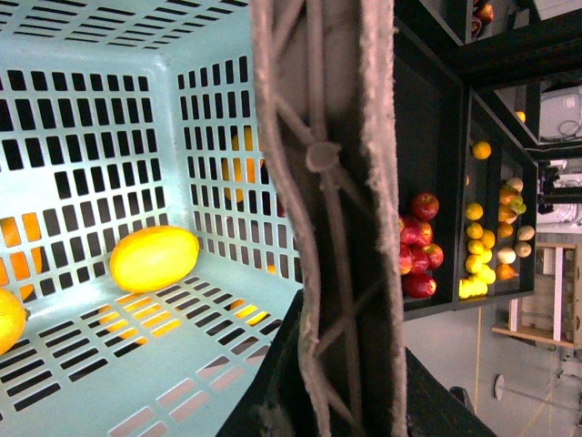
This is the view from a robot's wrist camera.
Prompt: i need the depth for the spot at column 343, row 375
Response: Roughly 56 mm

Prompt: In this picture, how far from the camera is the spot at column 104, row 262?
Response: Roughly 138 mm

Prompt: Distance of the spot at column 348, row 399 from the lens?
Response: Roughly 56 mm

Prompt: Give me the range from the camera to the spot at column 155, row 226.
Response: Roughly 141 mm

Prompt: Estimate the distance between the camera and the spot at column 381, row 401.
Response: Roughly 53 mm

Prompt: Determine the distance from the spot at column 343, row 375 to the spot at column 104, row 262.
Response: Roughly 115 mm

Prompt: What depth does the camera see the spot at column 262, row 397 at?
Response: Roughly 58 mm

